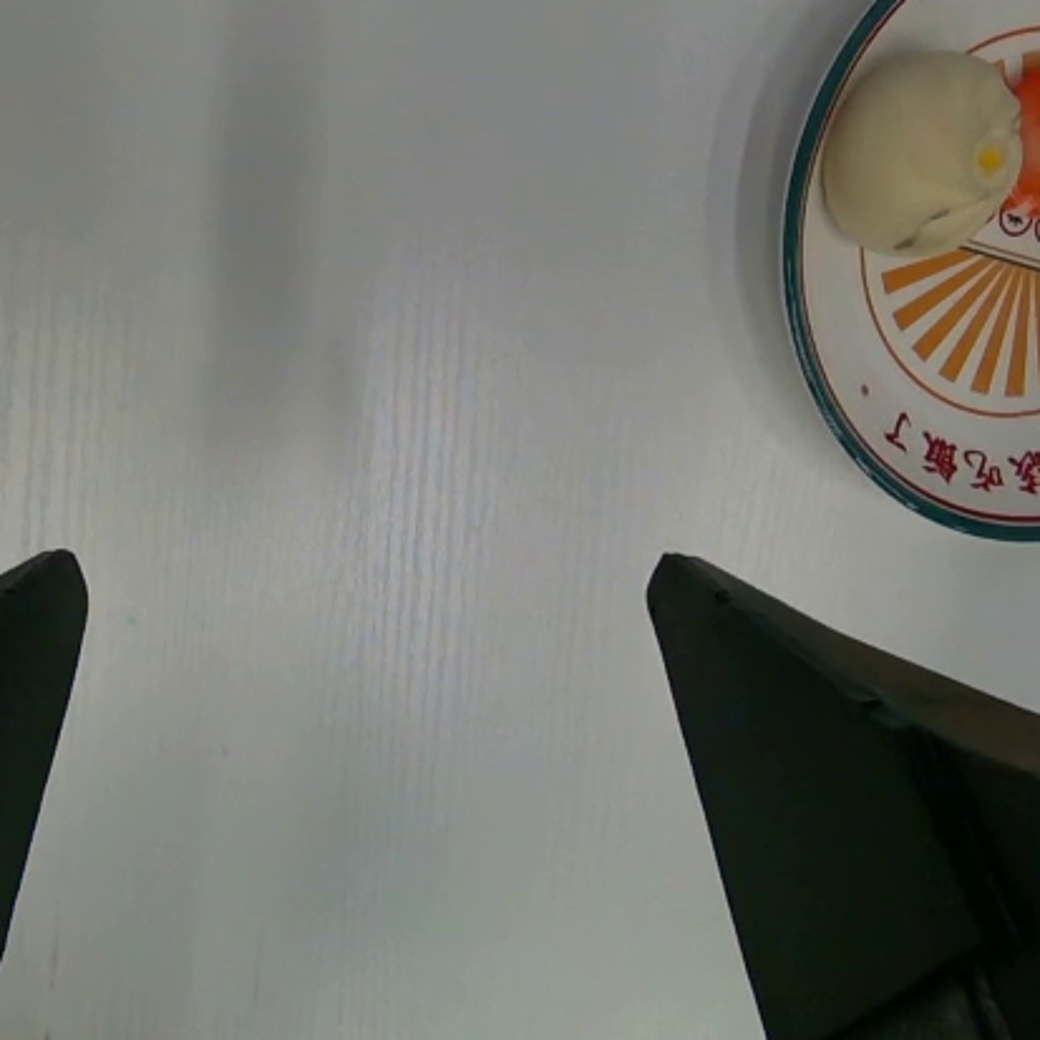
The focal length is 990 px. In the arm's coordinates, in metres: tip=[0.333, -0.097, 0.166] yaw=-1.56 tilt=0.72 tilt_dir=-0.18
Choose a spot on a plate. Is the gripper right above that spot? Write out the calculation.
Plate: pixel (1000, 378)
Going straight down, the gripper lands at: (298, 440)
Gap right in the picture ~ 0.235 m
Gap up in the picture ~ 0.018 m
Picture right, in the arm's axes = (cos(yaw), sin(yaw)) = (cos(-1.56), sin(-1.56)) = (0.011, -1.000)
Picture up, in the arm's axes = (-sin(yaw), cos(yaw)) = (1.000, 0.011)
Move = gap right * picture right + gap up * picture up = 0.235 * (0.011, -1.000) + 0.018 * (1.000, 0.011) = (0.021, -0.235) m
Target = tip + move = (0.333, -0.097) + (0.021, -0.235) = (0.354, -0.332) m
Distance to move = sqrt(0.021**2 + (-0.235)**2) = 0.236 m
Lined up (within 0.02 m)? 0.236 >= 0.02, so no
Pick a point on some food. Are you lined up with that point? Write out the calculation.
Food: pixel (922, 144)
Going straight down, the gripper lands at: (298, 440)
Gap right in the picture ~ 0.169 m
Gap up in the picture ~ 0.086 m
Picture right, in the arm's axes = (cos(yaw), sin(yaw)) = (cos(-1.56), sin(-1.56)) = (0.011, -1.000)
Picture up, in the arm's axes = (-sin(yaw), cos(yaw)) = (1.000, 0.011)
Move = gap right * picture right + gap up * picture up = 0.169 * (0.011, -1.000) + 0.086 * (1.000, 0.011) = (0.088, -0.168) m
Target = tip + move = (0.333, -0.097) + (0.088, -0.168) = (0.421, -0.265) m
Distance to move = sqrt(0.088**2 + (-0.168)**2) = 0.190 m
Lined up (within 0.02 m)? 0.190 >= 0.02, so no
